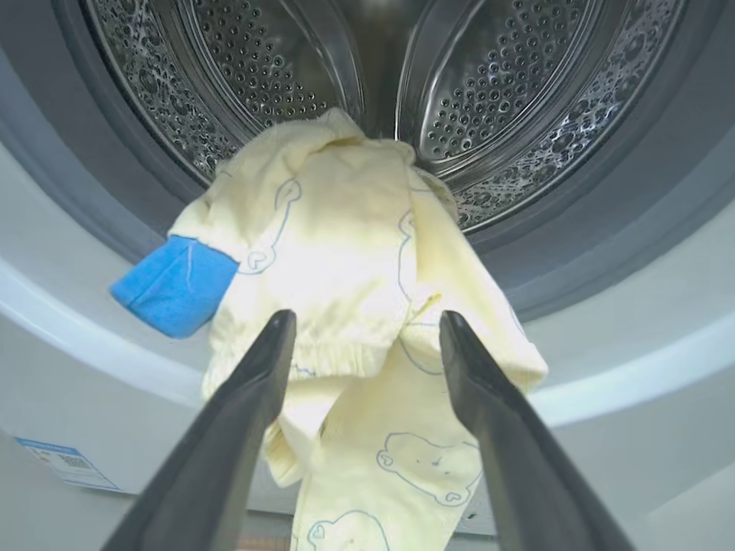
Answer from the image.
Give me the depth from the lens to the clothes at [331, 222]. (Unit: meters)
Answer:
About 0.187m.
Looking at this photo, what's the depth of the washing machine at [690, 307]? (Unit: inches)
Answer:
Roughly 7.3in from the viewpoint.
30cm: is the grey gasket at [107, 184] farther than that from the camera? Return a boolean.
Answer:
false
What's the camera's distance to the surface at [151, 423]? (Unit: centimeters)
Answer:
I'd say 28.5cm.
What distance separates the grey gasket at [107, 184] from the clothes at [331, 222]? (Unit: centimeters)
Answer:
Around 10.9cm, point to point.
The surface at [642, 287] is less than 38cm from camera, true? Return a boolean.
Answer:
true
